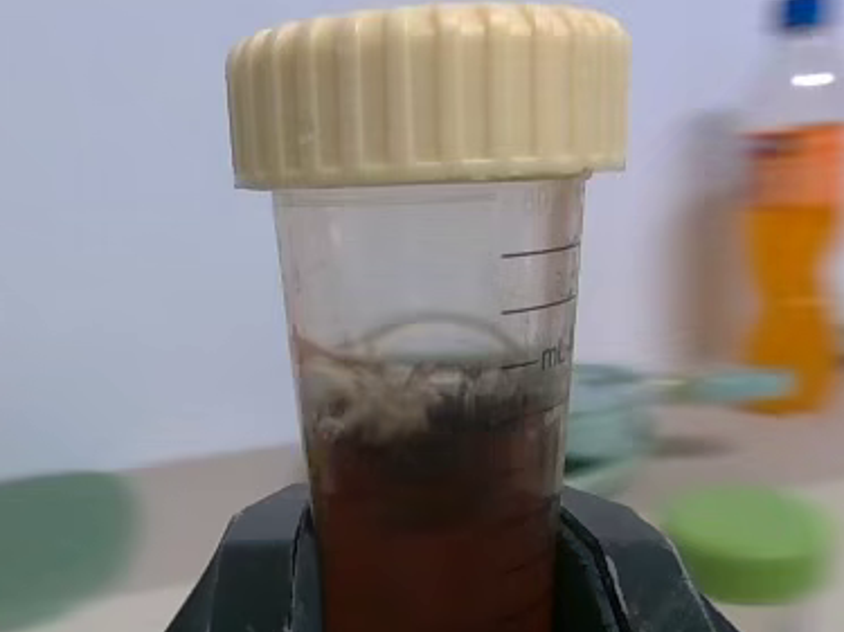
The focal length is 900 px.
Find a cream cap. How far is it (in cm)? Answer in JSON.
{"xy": [422, 93], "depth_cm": 6.4}
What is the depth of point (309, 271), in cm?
7.5
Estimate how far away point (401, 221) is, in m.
0.069
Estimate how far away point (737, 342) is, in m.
0.576
